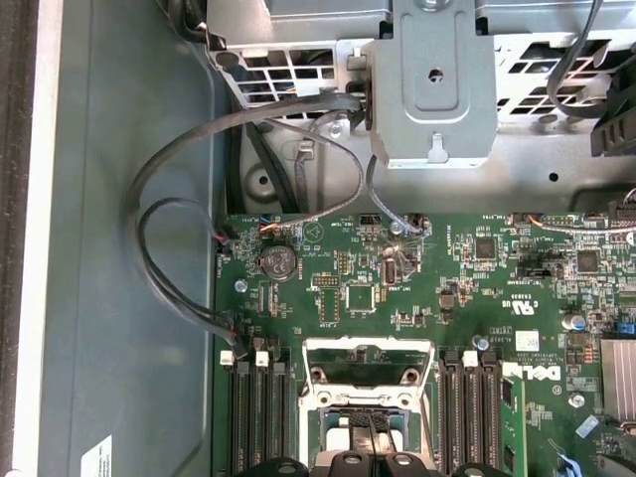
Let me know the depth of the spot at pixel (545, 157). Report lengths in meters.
The spot at pixel (545, 157) sits about 0.248 meters away.

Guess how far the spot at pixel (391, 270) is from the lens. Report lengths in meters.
About 0.223 meters.

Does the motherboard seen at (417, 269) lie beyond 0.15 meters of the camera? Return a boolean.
true

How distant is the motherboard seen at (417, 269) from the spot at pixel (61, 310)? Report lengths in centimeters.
I'd say 18.0 centimeters.

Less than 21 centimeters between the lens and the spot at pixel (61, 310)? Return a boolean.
true

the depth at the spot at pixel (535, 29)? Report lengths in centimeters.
16.1 centimeters.

